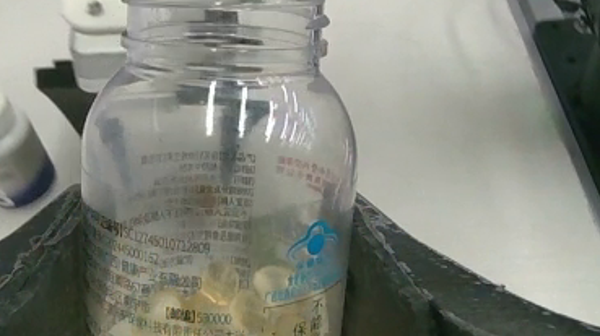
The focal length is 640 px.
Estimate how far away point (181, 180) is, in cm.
10.2
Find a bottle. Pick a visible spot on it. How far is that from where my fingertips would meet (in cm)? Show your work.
Where the fingertips would meet: at (217, 201), depth ≈ 14.9 cm
Bottle: at (217, 218), depth ≈ 10.2 cm
Ahead = object depth − fingertip depth = 10.2 − 14.9 = -4.7 cm
Right of the fingertips ≈ 0.0 cm
Down from the fingertips ≈ -0.3 cm
Total distance = √(ahead² + right² + down²) = √((-4.7)² + 0.0² + (-0.3)²) = 4.7 cm
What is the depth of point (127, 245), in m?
0.106
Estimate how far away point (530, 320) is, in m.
0.074
